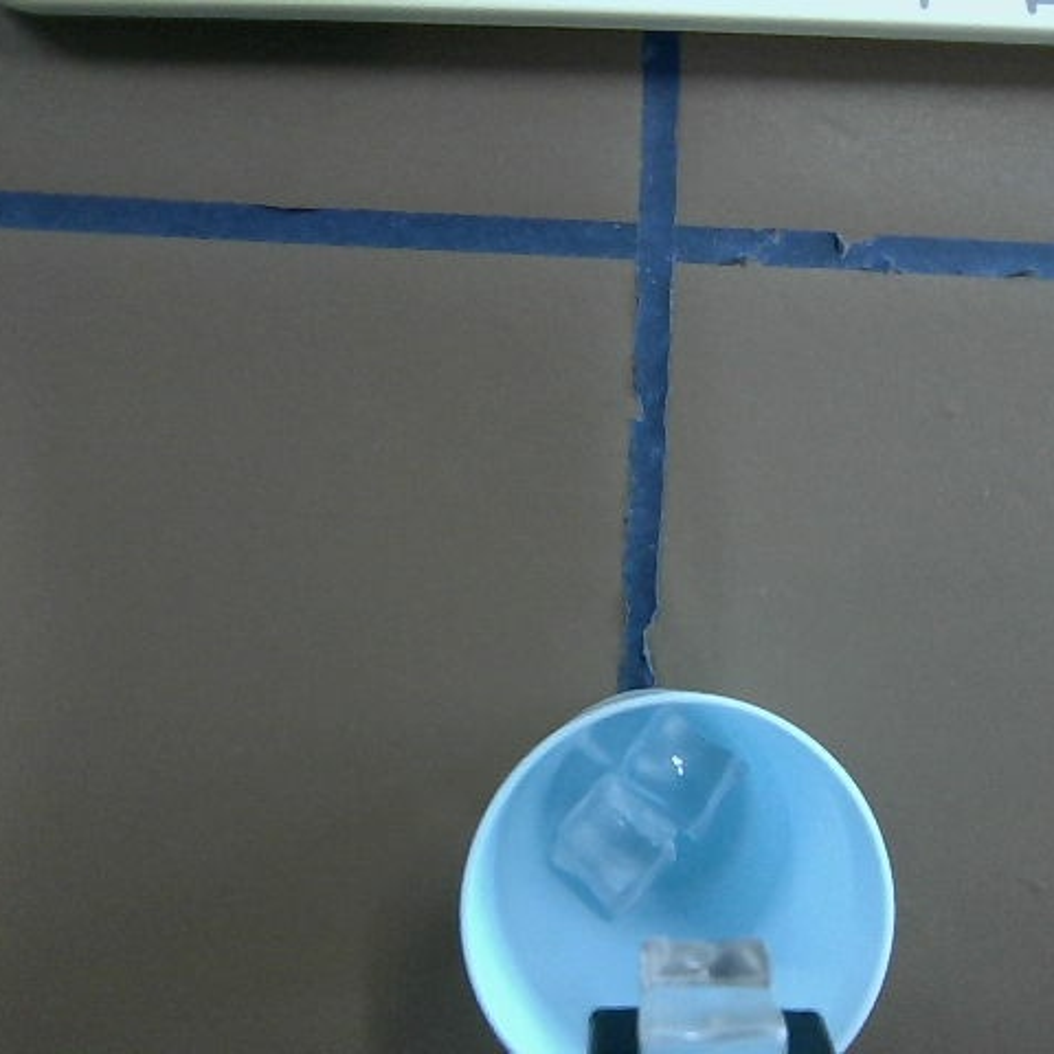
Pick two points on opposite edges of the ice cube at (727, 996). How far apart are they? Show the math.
True size ≈ 1.9 cm
Edges: (642, 996), (774, 996)
Size in pixels = 774 - 642 = 132 px
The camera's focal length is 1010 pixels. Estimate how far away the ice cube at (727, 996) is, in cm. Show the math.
Distance = focal length × true size / size in pixels = 1010 × 1.9 / 132 = 14.5 cm
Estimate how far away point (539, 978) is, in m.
0.21
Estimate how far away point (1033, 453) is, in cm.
26.7
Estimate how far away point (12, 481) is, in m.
0.26
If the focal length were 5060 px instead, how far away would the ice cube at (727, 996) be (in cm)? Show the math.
Distance = focal length × true size / size in pixels = 5060 × 1.9 / 132 = 72.8 cm
